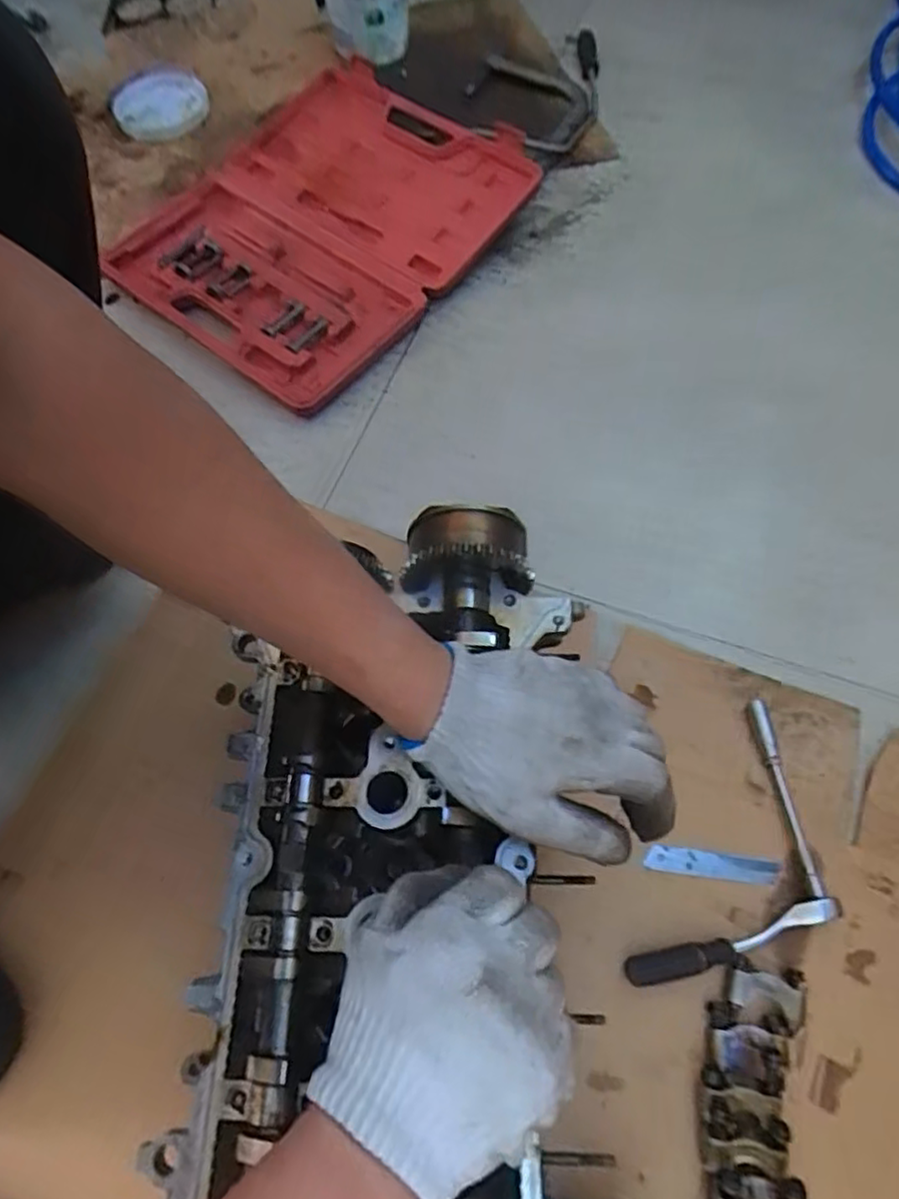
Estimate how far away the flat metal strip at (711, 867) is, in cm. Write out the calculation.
Edge pixels: (643, 856), (779, 875)
Physical size across the view ≈ 10.0 cm
Size in the image = √((779 - 643)² + (875 - 856)²) = 137 px
Focal length ≈ 670 px
Depth = focal length × physical size / size in the image = 670 × 10.0 / 137 = 48.9 cm
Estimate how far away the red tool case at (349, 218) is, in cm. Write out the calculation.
Edge pixels: (241, 375), (512, 130)
Physical size across the view ≈ 40.7 cm
Size in the image = √((512 - 241)² + (375 - 130)²) = 365 px
Depth = focal length × physical size / size in the image = 670 × 40.7 / 365 = 74.7 cm
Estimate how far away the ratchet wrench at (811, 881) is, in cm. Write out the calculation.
Edge pixels: (764, 703), (630, 985)
Physical size across the view ≈ 22.0 cm
Size in the image = √((764 - 630)² + (985 - 703)²) = 312 px
Depth = focal length × physical size / size in the image = 670 × 22.0 / 312 = 47.2 cm
